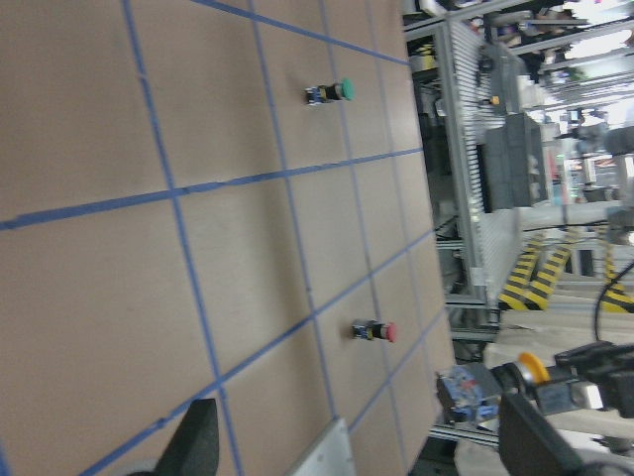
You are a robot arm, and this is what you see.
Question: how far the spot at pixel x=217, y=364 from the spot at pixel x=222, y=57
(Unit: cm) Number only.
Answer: 32.2

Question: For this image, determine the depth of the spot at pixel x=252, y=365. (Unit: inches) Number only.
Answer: 19.9

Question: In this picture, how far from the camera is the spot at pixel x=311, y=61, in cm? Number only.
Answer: 61.0

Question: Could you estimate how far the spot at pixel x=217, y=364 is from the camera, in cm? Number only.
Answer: 47.4

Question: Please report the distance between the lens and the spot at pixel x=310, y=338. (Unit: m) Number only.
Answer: 0.574

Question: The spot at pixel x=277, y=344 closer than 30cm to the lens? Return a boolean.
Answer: false

